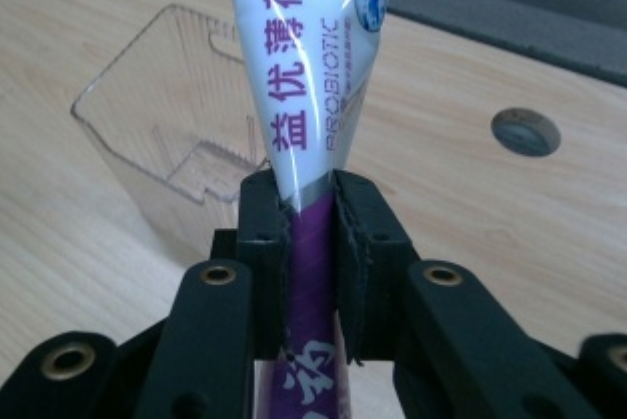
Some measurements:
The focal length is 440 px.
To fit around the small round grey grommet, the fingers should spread 0.050 meters.
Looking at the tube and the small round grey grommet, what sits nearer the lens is the tube.
